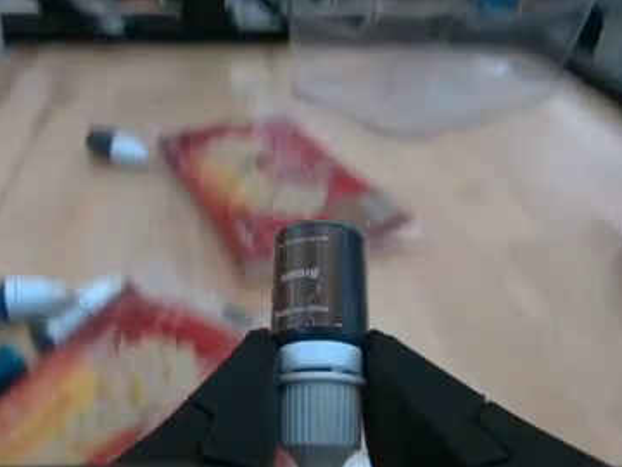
distance from the black-capped marker at column 315, row 313 to the spot at pixel column 477, row 203:
29 cm
the spot at pixel column 206, row 447 observed depth:
6 cm
depth to the black-capped marker at column 315, row 313:
10 cm
distance camera to the spot at pixel column 605, row 281:
31 cm
lens-to-spot at pixel column 121, row 367 distance:
22 cm
the spot at pixel column 339, row 213 depth:
32 cm
